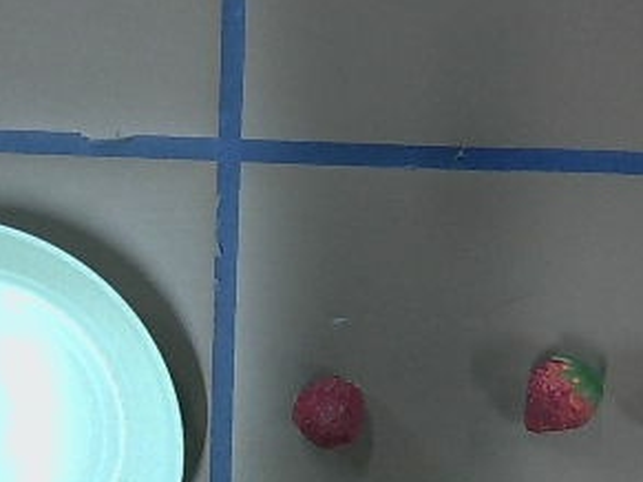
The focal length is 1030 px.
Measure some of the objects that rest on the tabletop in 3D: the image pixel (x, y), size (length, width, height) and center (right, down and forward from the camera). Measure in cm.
red strawberry: [564, 392]; [3.5, 2.9, 3.0]; [10.4, 6.6, 44.7] cm
red strawberry: [332, 412]; [2.9, 2.8, 2.6]; [0.3, 7.2, 44.8] cm

